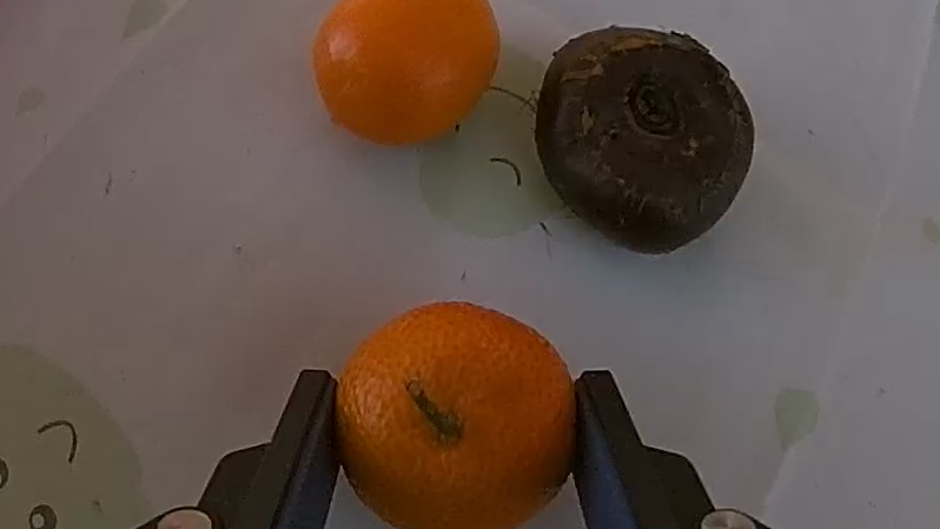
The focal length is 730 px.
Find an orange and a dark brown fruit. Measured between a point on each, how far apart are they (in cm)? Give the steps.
Orange: pixel (458, 436), depth: about 10.2 cm
Dark brown fruit: pixel (647, 156), depth: about 13.2 cm
Difference across the image: about 5.5 cm
Depth difference = 13.2 - 10.2 = 3.0 cm
Straight-line distance = sqrt(difference across the image^2 + depth difference^2) = sqrt(5.5^2 + 3.0^2) = 6.3 cm
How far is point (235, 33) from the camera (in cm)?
16.2
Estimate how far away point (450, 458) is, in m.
0.101
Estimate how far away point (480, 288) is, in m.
0.142
